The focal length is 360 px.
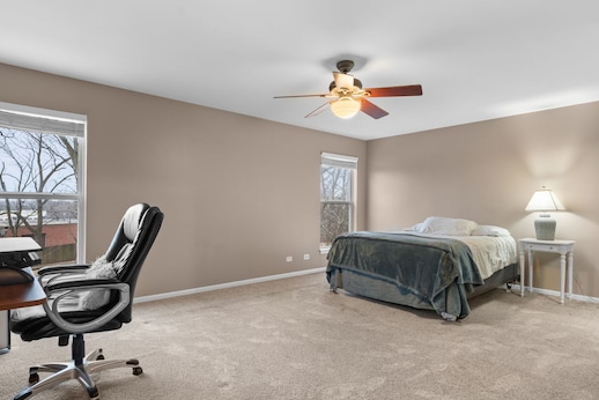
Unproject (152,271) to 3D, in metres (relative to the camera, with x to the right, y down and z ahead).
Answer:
(-1.68, 0.81, 4.04)

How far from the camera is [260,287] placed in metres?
4.80

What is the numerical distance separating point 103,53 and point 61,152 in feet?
3.91

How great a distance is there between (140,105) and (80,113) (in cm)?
63

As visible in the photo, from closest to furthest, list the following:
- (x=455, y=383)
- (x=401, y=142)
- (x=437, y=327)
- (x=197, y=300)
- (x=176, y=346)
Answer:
(x=455, y=383)
(x=176, y=346)
(x=437, y=327)
(x=197, y=300)
(x=401, y=142)

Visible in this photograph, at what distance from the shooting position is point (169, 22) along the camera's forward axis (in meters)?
2.50

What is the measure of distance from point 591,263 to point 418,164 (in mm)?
2585

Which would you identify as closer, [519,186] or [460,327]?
[460,327]

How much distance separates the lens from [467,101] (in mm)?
4331

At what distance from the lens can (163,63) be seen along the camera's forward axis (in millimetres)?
3199

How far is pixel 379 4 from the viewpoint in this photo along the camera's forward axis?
2280 millimetres

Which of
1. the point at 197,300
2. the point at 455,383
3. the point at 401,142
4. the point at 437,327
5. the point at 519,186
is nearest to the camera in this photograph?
the point at 455,383

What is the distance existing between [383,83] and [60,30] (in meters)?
2.84

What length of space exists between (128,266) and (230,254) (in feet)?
9.26

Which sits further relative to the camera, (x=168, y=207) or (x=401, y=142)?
(x=401, y=142)

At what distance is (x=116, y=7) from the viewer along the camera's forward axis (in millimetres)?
2303

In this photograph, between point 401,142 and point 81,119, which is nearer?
point 81,119

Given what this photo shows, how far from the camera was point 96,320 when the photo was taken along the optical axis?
1.91 m

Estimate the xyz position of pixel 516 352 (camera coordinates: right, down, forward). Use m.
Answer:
(1.65, 1.16, 2.83)

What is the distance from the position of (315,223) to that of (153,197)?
2.68 metres

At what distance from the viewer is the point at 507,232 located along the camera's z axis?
480 cm

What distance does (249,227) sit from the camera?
16.4 ft

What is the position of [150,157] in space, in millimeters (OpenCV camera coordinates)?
(-1706, -482, 4061)
